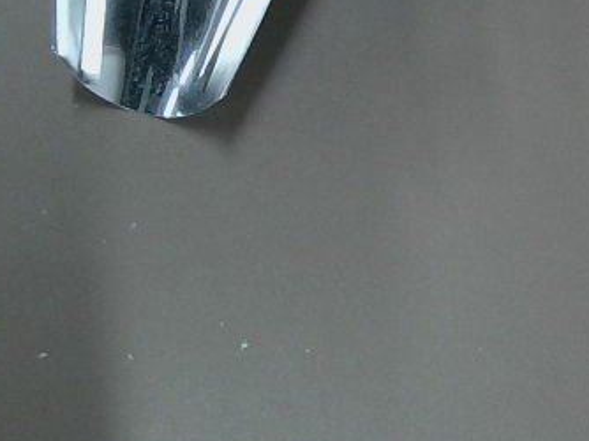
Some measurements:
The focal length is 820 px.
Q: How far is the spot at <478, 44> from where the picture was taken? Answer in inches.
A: approximately 13.3 in
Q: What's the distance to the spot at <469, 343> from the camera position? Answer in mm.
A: approximately 339 mm
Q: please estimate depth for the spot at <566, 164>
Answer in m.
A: approximately 0.339 m
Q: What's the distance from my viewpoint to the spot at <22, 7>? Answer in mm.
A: approximately 329 mm
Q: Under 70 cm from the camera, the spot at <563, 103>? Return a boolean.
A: true
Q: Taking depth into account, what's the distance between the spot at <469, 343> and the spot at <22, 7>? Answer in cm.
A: approximately 22.9 cm
